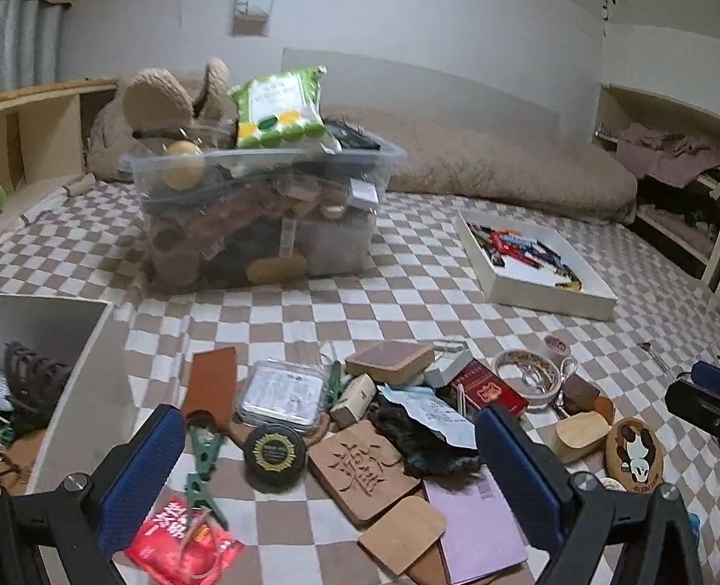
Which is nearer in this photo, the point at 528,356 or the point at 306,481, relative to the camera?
the point at 306,481

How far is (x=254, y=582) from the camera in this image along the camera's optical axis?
0.162 meters

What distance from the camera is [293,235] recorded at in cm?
47.3

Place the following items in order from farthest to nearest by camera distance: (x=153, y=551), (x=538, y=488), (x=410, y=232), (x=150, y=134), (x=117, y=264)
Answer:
(x=410, y=232), (x=117, y=264), (x=150, y=134), (x=153, y=551), (x=538, y=488)

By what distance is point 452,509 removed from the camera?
220 millimetres

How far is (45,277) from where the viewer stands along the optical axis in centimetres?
37.8

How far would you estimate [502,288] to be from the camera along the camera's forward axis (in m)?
0.514

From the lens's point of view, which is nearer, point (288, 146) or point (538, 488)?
point (538, 488)

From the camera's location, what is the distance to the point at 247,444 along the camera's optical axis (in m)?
0.237

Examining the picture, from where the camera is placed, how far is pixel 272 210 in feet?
1.431

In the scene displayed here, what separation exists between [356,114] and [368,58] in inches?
10.33

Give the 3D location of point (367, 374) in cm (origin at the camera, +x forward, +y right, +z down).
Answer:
(32.7, 0.7, 7.8)

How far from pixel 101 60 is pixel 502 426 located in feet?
4.888

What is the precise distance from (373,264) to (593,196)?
971 mm

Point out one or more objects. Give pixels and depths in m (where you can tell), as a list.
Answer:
- round black tin (275,455): 0.238 m
- white container (64,373)

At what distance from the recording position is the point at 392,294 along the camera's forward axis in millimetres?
506

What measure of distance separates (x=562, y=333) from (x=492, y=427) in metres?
0.474

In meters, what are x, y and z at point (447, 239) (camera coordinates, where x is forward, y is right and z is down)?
(0.715, 0.184, -0.112)
